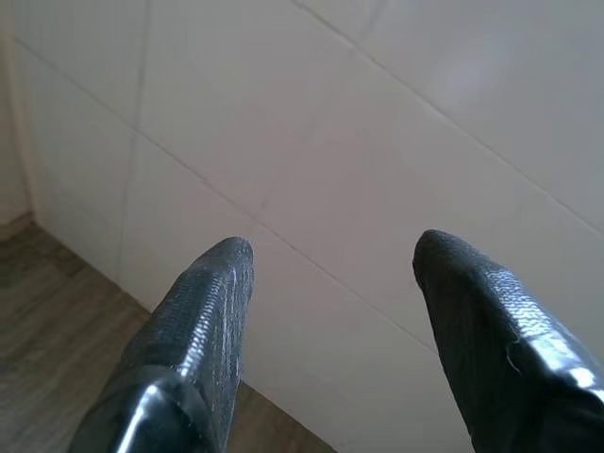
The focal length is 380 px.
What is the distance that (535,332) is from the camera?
0.06 m

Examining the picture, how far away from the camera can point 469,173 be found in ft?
1.06

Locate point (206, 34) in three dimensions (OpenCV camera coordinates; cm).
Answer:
(-9.3, -18.1, 36.7)

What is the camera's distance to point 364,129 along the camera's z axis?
0.34m

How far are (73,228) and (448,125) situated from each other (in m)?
0.84

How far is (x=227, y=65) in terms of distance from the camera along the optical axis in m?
0.38

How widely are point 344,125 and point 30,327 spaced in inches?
33.02

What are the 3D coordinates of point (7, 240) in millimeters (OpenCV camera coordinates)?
(-653, 40, 843)

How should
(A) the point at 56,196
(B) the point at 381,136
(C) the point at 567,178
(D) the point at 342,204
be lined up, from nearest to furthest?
(C) the point at 567,178
(B) the point at 381,136
(D) the point at 342,204
(A) the point at 56,196

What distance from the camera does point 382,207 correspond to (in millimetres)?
383

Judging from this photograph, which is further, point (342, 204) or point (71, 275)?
point (71, 275)

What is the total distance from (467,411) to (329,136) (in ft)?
1.04

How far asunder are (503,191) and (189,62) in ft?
1.08

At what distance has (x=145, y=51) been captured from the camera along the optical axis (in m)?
0.42

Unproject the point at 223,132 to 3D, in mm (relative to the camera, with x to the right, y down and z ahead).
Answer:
(-89, -101, 432)

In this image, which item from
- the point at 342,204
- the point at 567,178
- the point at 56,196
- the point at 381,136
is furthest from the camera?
the point at 56,196

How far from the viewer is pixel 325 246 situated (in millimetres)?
456

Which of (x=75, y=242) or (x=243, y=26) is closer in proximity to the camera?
(x=243, y=26)

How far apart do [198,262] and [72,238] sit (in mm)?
946

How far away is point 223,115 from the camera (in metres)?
0.42

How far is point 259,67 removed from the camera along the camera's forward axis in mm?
360

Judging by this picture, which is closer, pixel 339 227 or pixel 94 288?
pixel 339 227

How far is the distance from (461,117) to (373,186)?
0.10m
